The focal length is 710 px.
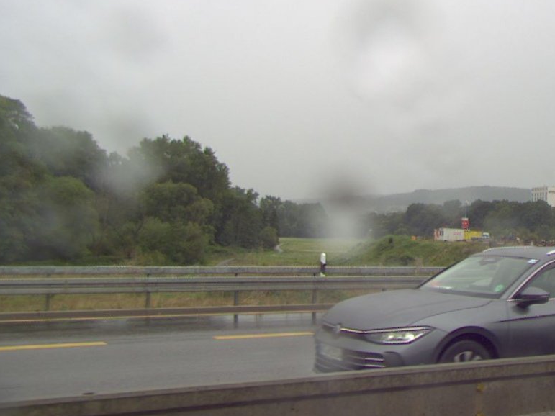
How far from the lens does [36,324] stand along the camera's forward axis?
15009 millimetres

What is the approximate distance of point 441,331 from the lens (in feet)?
21.1

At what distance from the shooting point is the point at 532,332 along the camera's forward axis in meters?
6.62

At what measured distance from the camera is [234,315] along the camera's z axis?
1668 cm

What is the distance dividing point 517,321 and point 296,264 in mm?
11133

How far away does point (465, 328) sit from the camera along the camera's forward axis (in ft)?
21.3

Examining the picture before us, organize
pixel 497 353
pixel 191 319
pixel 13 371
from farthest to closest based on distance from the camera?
pixel 191 319, pixel 13 371, pixel 497 353

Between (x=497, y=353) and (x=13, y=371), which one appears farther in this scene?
(x=13, y=371)

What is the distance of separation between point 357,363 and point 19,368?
9.97 m

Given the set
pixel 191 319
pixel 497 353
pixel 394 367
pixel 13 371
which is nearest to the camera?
pixel 497 353

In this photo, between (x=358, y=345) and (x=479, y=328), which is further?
(x=358, y=345)

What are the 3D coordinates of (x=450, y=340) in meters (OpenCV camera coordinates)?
(1.58, 1.16, 6.25)

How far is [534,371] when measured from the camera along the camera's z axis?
5348mm

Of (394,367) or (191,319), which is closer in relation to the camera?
(394,367)

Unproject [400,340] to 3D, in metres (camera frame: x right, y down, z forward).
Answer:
(1.19, 1.21, 6.67)

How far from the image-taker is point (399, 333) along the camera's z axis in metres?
6.84

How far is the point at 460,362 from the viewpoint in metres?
5.05

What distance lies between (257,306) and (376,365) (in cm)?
939

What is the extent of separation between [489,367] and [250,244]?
1211 centimetres

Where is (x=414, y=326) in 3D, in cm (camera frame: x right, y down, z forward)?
(135, 112, 681)

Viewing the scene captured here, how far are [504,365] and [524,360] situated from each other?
0.71ft

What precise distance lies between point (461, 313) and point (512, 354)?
2.05 feet

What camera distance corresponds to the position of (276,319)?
16.8m
